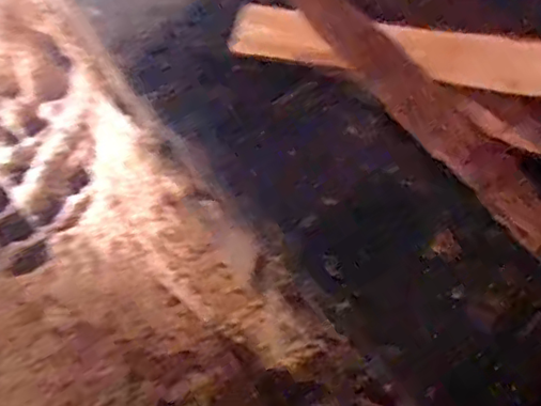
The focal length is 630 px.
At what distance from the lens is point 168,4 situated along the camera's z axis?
0.72 meters

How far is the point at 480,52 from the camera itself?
0.62 metres

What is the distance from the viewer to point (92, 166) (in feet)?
5.67

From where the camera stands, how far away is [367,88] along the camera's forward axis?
65.9cm

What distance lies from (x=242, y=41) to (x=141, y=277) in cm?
90.8

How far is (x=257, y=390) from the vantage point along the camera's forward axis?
1.42 m

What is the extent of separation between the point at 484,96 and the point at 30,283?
4.270 ft

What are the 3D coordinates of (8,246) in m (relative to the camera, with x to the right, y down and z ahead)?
(-0.644, 0.108, 1.776)

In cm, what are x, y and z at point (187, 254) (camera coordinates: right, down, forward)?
(-16.6, 11.0, 142.5)

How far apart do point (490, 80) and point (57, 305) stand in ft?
4.11

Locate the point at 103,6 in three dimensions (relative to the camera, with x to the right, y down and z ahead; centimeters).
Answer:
(-16.7, -20.5, 70.3)

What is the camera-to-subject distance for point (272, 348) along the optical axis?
1.17 m

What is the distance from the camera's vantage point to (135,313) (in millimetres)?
1522

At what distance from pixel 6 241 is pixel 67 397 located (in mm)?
471

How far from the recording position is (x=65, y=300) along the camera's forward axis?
5.203 ft

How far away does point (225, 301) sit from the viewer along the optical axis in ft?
4.74

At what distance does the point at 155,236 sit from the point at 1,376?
495 mm
